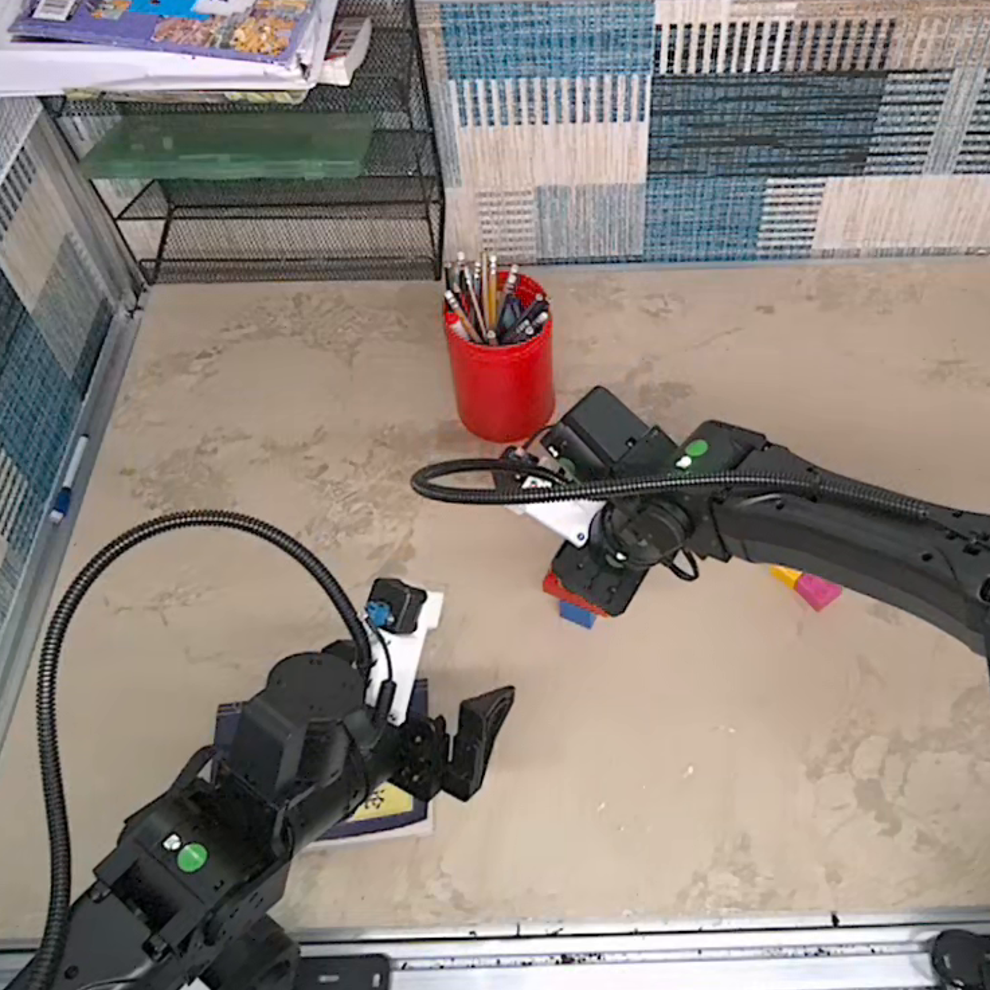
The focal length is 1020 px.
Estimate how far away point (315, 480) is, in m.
1.052
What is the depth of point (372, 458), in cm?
106.8
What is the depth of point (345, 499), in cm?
103.8
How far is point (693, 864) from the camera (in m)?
0.817
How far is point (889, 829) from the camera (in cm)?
83.3
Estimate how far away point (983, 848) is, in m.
0.822
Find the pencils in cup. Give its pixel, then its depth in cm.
(486, 302), 102.5 cm
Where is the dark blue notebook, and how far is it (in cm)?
(391, 805), 82.9 cm
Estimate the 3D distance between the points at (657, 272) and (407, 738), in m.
0.703
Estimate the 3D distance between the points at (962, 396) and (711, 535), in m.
0.594
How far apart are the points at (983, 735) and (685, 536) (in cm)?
42.3
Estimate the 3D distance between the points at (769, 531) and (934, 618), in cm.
10.4
